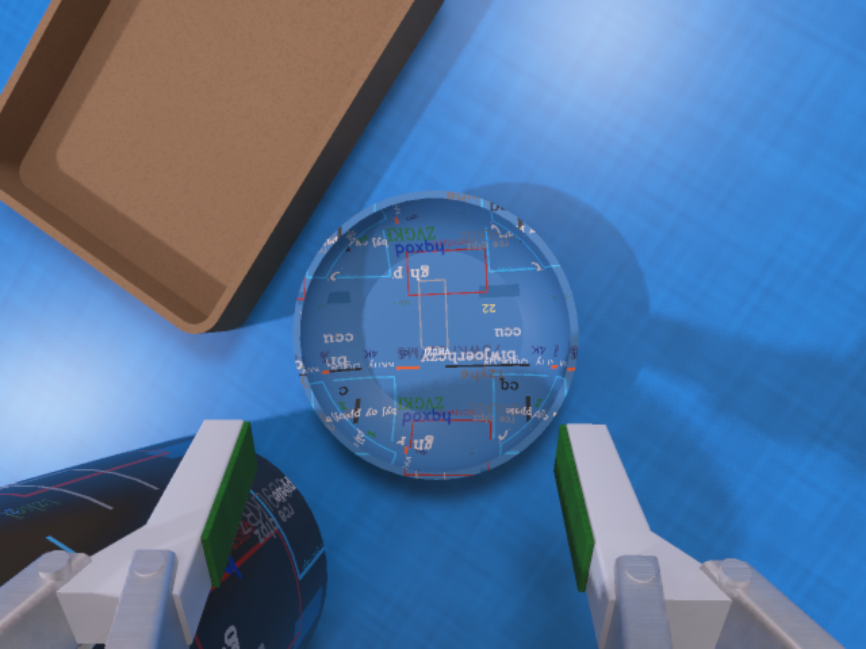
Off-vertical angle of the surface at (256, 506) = 3°
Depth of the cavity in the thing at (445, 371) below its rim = 1.7 centimeters
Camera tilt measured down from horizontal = 80°
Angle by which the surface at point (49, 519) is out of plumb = 2°
